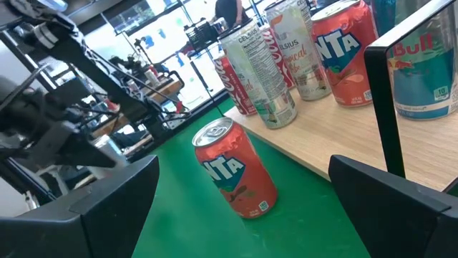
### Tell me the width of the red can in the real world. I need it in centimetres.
6.0

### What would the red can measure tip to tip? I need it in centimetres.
13.3

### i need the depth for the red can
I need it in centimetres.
25.3

